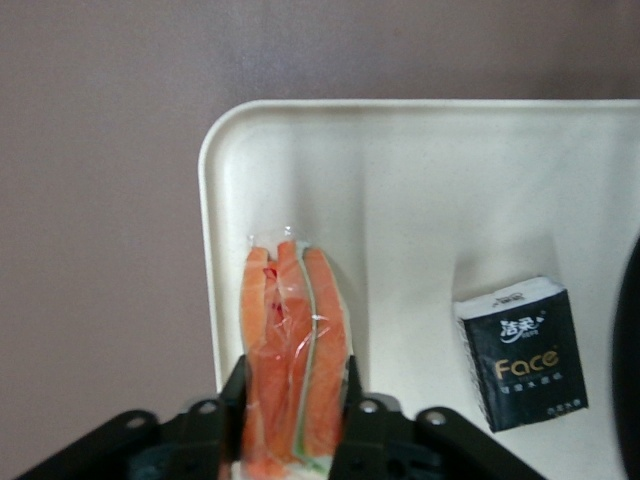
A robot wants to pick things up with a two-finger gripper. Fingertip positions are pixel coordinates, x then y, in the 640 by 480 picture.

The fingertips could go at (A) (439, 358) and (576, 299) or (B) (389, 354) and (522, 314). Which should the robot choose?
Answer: A

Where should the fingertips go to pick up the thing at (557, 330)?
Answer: [[444, 364], [577, 326]]

